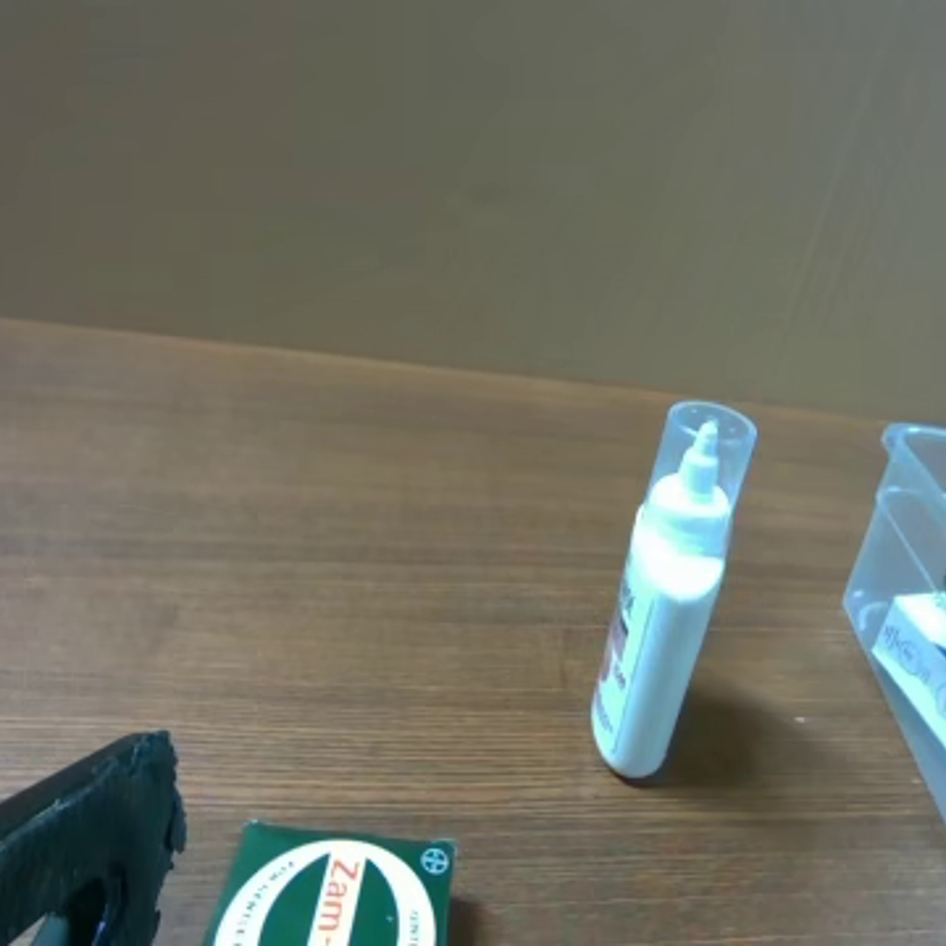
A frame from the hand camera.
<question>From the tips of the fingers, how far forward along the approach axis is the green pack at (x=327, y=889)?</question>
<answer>8.4 cm</answer>
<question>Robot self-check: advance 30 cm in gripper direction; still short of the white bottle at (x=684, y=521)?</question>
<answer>no</answer>
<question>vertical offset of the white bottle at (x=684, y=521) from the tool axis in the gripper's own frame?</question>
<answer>down 6.2 cm</answer>
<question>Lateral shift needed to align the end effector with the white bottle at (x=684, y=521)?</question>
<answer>right 2.9 cm</answer>
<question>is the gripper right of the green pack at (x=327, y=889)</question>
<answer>yes</answer>
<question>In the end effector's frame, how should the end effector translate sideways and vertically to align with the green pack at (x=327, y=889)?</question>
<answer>left 7.1 cm, then down 12.8 cm</answer>
